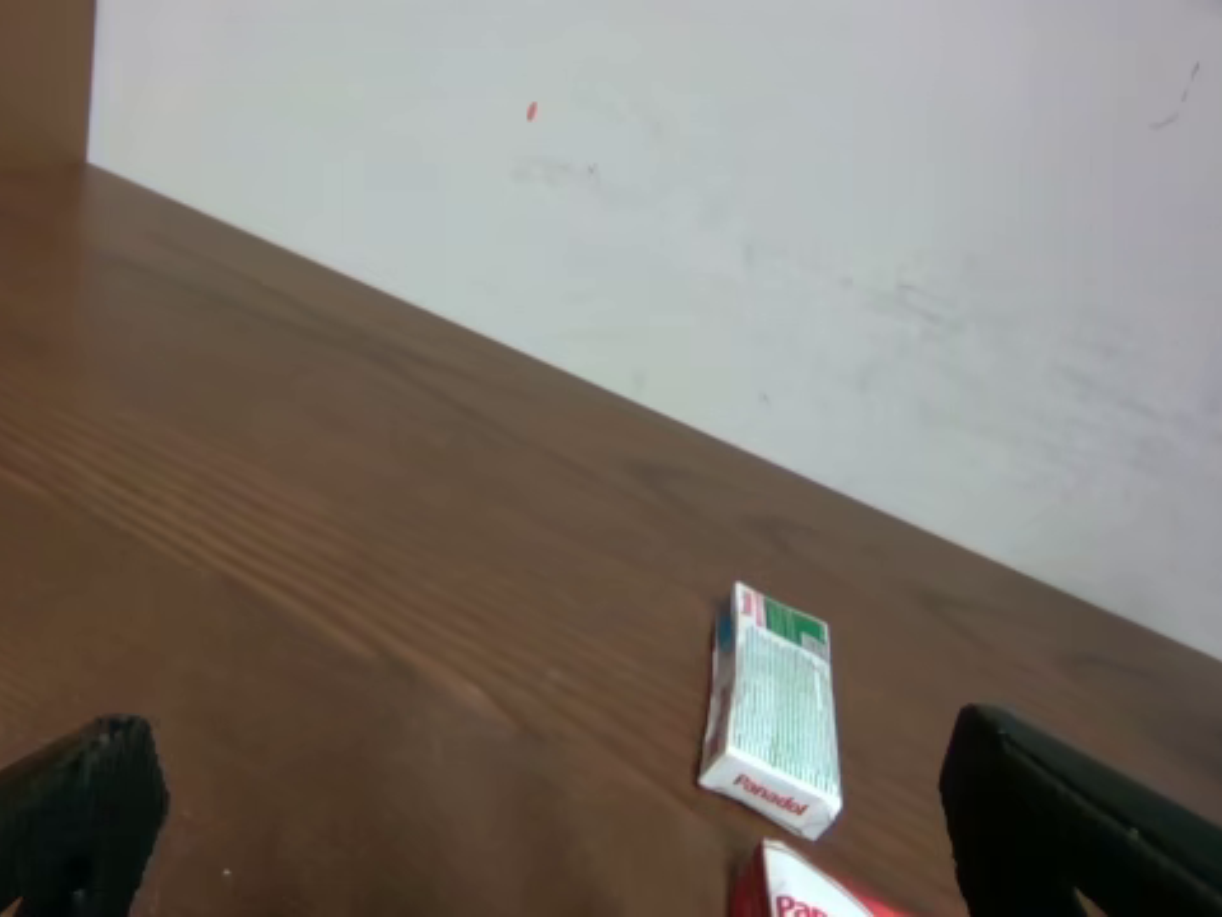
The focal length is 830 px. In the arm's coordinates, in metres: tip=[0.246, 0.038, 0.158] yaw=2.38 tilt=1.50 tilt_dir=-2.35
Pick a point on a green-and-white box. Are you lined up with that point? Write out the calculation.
Green-and-white box: at (772, 729)
Spot straight below the gripper: below the picture
Gap right in the picture ≈ 0.150 m
Gap up in the picture ≈ 0.164 m
Picture right, in the arm's axes = (cos(yaw), sin(yaw)) = (cos(2.38), sin(2.38)) = (-0.724, 0.690)
Picture up, in the arm's axes = (-sin(yaw), cos(yaw)) = (-0.690, -0.724)
Move = gap right × picture right + gap up × picture up = 0.150 × (-0.724, 0.690) + 0.164 × (-0.690, -0.724) = (-0.222, -0.015) m
Target = tip + move = (0.246, 0.038) + (-0.222, -0.015) = (0.024, 0.023) m
Distance to move = √((-0.222)² + (-0.015)²) = 0.223 m
Lined up (within 0.02 m)? 0.223 ≥ 0.02, so no
